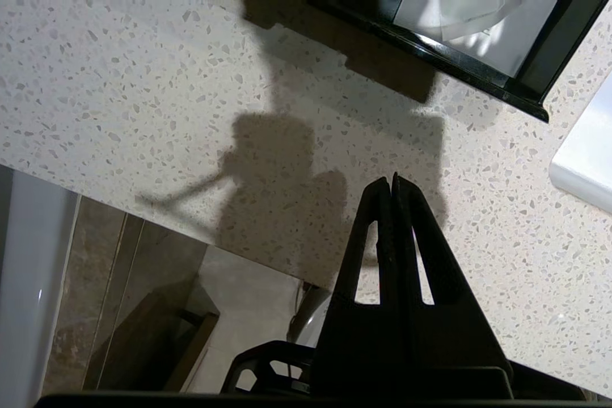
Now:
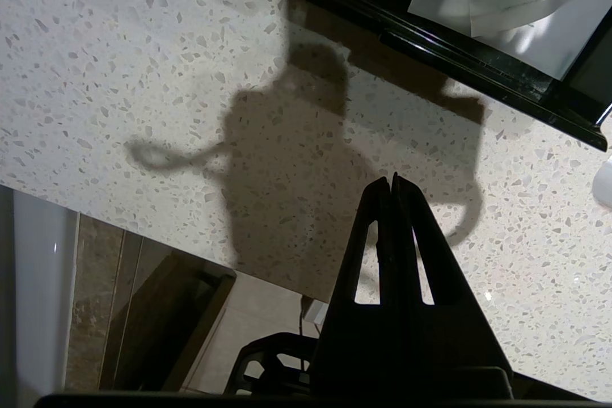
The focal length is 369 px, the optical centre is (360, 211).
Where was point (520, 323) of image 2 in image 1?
[499, 303]
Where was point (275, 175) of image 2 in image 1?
[281, 163]
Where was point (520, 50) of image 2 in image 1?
[481, 53]
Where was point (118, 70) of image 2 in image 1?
[152, 72]
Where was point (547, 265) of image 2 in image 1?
[518, 245]
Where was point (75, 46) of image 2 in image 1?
[118, 52]
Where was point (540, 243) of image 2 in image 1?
[510, 224]
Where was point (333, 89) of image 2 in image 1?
[332, 88]
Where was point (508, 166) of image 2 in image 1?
[478, 154]
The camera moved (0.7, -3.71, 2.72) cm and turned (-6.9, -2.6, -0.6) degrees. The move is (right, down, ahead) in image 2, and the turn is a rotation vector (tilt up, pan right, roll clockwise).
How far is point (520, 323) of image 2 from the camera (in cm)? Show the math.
Same point in image 1: (499, 303)
Lens distortion: small
Corrected for the turn = (499, 303) rotated by (6.9, 2.6, 0.6) degrees = (514, 260)
Parallax in y = 260 − 323 = -63 px
Pixels from centre = 260 − 211 = 49 px
Depth = (focal length × move down − pixels from centre × move ahead) / parallax = (369 × (-3.71) − 49 × 2.72) / (-63) = (-1368.99 − 133.28) / (-63) = -1502.27 / (-63) = 23.8 cm
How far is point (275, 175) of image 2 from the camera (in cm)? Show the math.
Same point in image 1: (281, 163)
Lens distortion: small
Corrected for the turn = (281, 163) rotated by (6.9, 2.6, 0.6) degrees = (297, 117)
Parallax in y = 117 − 175 = -58 px
Pixels from centre = 117 − 211 = -94 px
Depth = (focal length × move down − pixels from centre × move ahead) / parallax = (369 × (-3.71) − (-94) × 2.72) / (-58) = (-1368.99 − (-255.68)) / (-58) = -1113.31 / (-58) = 19.2 cm
